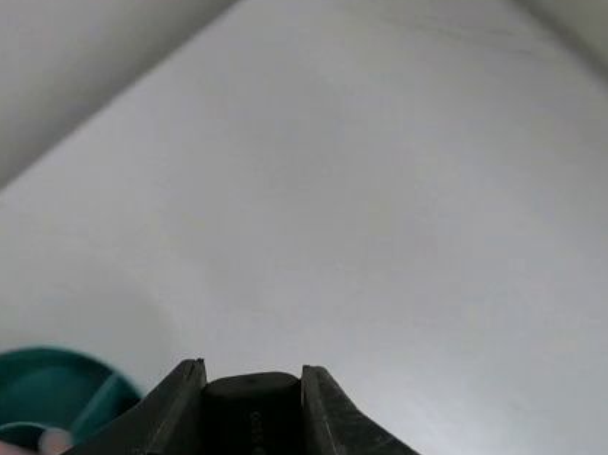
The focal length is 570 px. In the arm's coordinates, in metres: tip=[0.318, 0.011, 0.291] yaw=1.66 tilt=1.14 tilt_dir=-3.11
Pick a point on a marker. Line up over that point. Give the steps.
Marker: pixel (253, 432)
Where the gripper would land: (256, 375)
Offset right in the image ≈ -0.001 m
Offset up in the image ≈ -0.015 m
Image right, in the arm's axes = (cos(yaw), sin(yaw)) = (cos(1.66), sin(1.66)) = (-0.089, 0.996)
Image up, in the arm's axes = (-sin(yaw), cos(yaw)) = (-0.996, -0.089)
Move = offset right × image right + offset up × image up = -0.001 × (-0.089, 0.996) + (-0.015) × (-0.996, -0.089) = (0.015, 0.000) m
New position = tip + move = (0.318, 0.011) + (0.015, 0.000) = (0.333, 0.011) m
Distance to move = √(0.015² + 0.000²) = 0.015 m
Lined up before moving (within 0.02 m)? 0.015 < 0.02, so yes
